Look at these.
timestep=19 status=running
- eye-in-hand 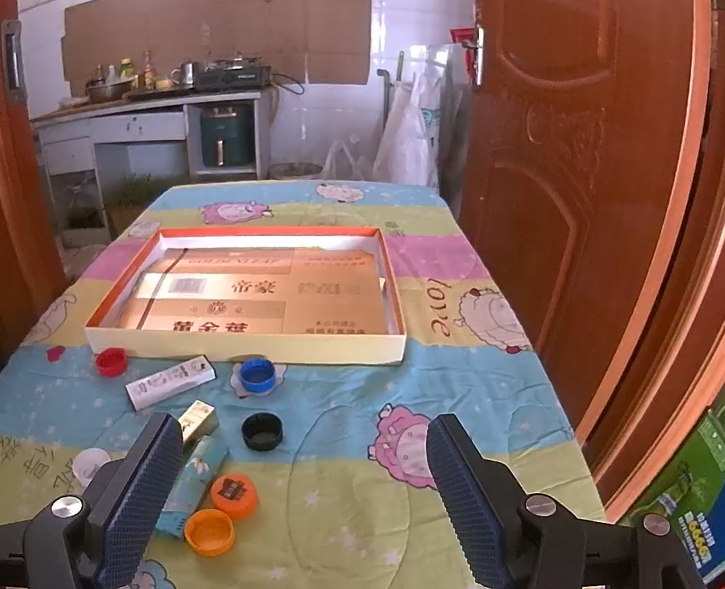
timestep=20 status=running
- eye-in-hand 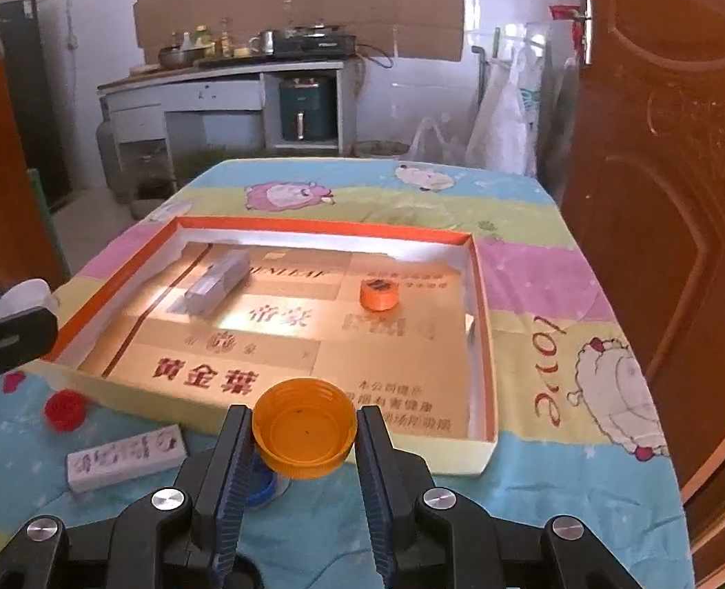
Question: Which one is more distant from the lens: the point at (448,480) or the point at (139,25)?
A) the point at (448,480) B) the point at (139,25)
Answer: B)

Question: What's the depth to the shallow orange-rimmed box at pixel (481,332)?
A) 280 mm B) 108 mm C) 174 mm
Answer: A)

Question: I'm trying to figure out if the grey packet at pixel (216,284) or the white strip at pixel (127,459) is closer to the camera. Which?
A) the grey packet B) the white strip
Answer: B)

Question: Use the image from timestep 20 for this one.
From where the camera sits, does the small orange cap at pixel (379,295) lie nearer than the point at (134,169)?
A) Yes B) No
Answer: A)

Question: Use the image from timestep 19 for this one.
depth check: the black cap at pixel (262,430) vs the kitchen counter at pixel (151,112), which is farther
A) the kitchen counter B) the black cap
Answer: A)

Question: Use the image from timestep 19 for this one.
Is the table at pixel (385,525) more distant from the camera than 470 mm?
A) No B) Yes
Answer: A)

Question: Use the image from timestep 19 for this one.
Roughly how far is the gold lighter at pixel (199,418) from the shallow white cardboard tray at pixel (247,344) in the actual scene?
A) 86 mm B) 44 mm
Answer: A)

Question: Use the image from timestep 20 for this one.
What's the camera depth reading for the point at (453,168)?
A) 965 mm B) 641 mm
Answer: B)

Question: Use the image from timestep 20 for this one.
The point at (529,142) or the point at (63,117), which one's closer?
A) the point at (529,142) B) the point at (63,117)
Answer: A)

